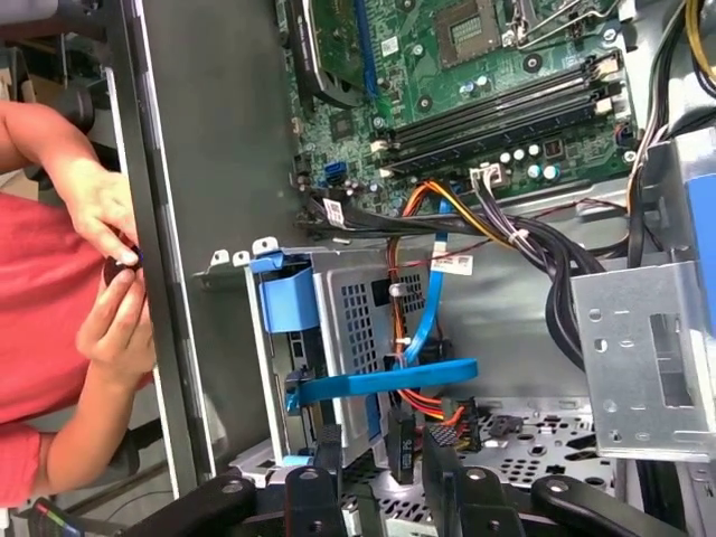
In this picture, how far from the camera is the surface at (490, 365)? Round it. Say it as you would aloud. Thirty-three centimetres.
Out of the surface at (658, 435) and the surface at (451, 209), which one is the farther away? The surface at (451, 209).
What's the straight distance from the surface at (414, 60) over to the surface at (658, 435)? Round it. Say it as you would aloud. Twenty-eight centimetres.
